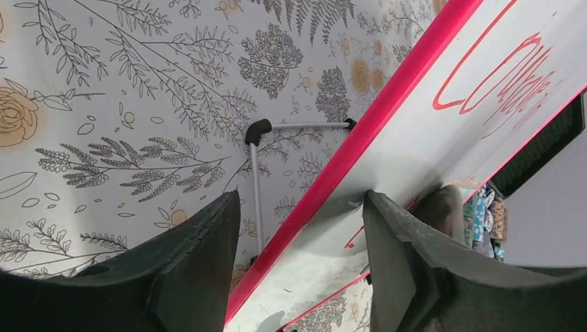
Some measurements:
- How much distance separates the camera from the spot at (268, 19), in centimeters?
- 28.8 cm.
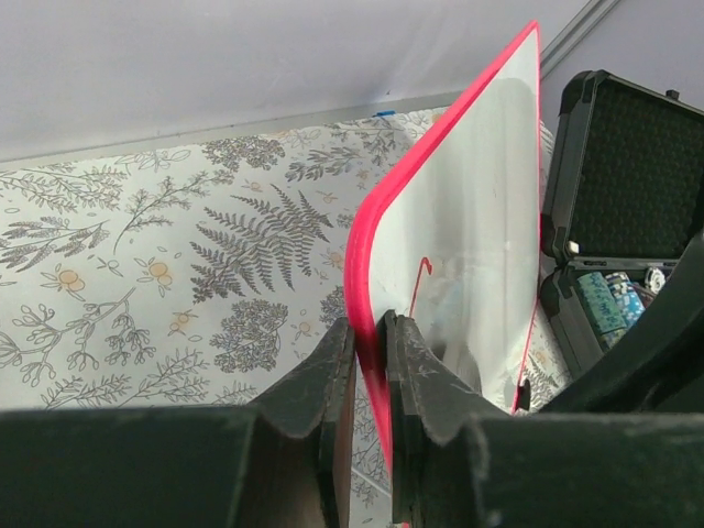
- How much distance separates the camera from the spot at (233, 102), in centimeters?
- 46.5 cm.
